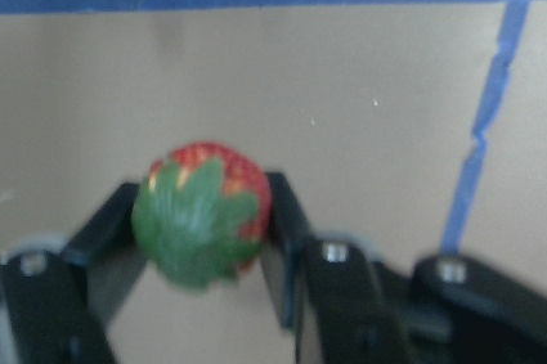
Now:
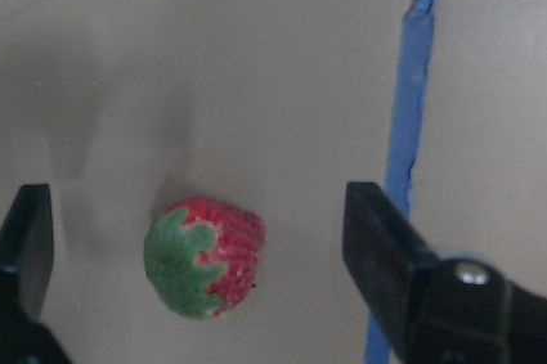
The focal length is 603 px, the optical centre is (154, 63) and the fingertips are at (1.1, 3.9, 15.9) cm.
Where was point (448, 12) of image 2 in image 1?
[493, 159]
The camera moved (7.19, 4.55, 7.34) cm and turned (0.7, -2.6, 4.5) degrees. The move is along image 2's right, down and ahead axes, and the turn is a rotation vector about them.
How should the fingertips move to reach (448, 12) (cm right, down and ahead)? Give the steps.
In image 1: (493, 159)
Lens distortion: small
With the camera's turn undone = (493, 159) rotated by (-0.7, 2.6, -4.5) degrees = (538, 141)
Disparity in y = 141 - 12 = 129 px
Pixels from centre = 141 - 63 = 78 px
Depth = (focal length × move down - pixels from centre × move ahead) / disparity = (603 × 4.55 - 78 × 7.34) / 129 = (2743.65 - 572.52) / 129 = 2171.13 / 129 = 16.8 cm
Right of the camera = (x - centre x) × depth / focal length = (448 - 154) × 16.8 / 603 = 8.2 cm
Down from the camera = (y - centre y) × depth / focal length = (12 - 63) × 16.8 / 603 = -1.4 cm
From the fingertips = (right, down, depth) - fingertips = (8.2, -1.4, 16.8) - (1.1, 3.9, 15.9) = (7.1, -5.3, 0.9) cm
Would closing now pinch that exact spot? no
